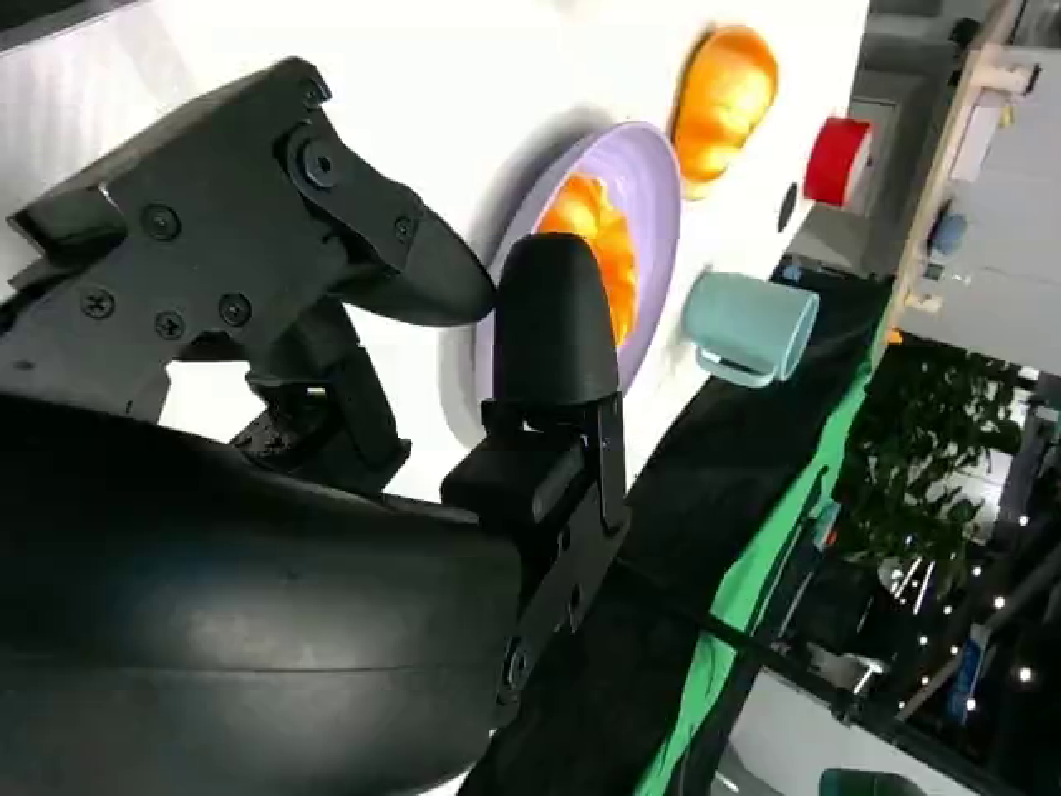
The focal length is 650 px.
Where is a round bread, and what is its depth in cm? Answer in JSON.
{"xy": [725, 95], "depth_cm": 39.2}
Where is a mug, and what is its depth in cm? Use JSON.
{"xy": [746, 327], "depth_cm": 53.4}
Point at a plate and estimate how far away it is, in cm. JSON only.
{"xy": [655, 166], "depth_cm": 37.0}
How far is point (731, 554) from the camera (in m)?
0.936
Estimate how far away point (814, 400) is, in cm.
103.5
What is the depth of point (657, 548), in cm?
97.0
